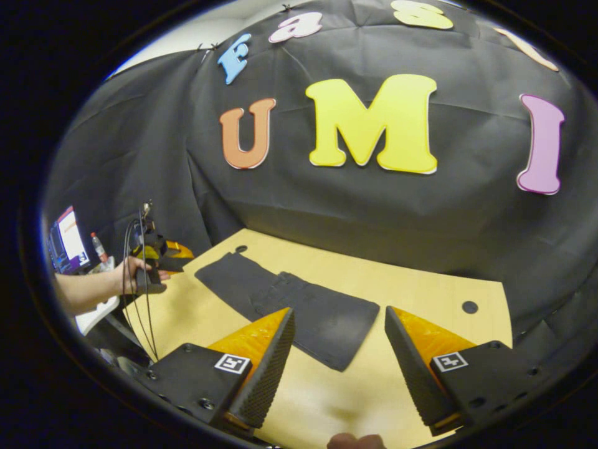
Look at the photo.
(1) ok so the spot at pixel (419, 308) and the spot at pixel (383, 353), which one is further away from the camera in this shot
Solution: the spot at pixel (419, 308)
(2) ok so the spot at pixel (319, 324) and the spot at pixel (184, 181), which one is further away from the camera in this shot
Solution: the spot at pixel (184, 181)
(3) ok so the spot at pixel (484, 154) and the spot at pixel (237, 209), which one is further away from the camera in this shot
Solution: the spot at pixel (237, 209)
(4) In three-dimensional space, how far apart are the spot at pixel (319, 324) and the spot at pixel (412, 192)? No need to be exact.
Solution: around 43 cm
(5) What's the depth to the spot at pixel (412, 192)? No need to be exact.
Solution: around 45 cm
(6) what's the real distance the spot at pixel (383, 353) to the spot at pixel (419, 308)
No need to be exact.
Solution: around 19 cm
